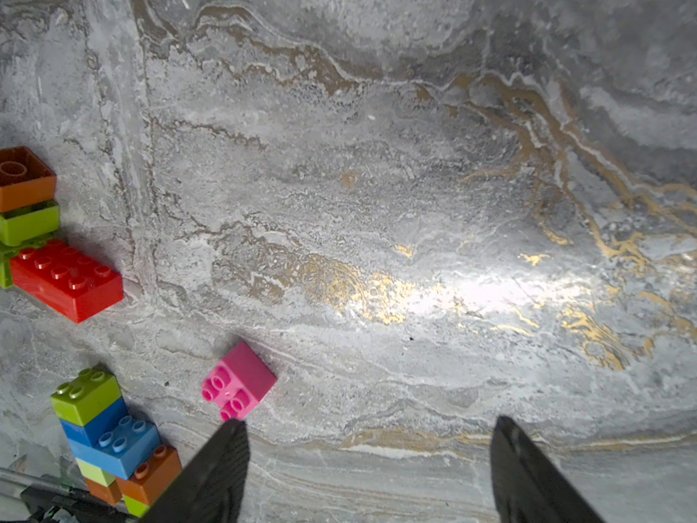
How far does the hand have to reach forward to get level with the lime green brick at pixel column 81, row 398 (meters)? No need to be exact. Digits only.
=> 0.13
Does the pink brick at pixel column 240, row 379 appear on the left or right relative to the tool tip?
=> left
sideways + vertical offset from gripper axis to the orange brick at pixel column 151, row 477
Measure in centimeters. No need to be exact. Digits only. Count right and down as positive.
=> (-17, 19)
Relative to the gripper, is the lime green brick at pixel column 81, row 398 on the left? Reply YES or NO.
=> YES
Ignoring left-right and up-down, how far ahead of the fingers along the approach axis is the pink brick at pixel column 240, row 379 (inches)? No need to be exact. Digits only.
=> 4
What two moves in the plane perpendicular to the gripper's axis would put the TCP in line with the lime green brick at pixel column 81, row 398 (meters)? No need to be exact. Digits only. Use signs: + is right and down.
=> (-0.22, 0.14)
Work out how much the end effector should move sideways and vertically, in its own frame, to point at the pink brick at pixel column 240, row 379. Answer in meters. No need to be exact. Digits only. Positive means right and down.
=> (-0.08, 0.08)
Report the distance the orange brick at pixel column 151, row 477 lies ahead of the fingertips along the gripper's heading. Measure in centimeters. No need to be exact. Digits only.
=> 11
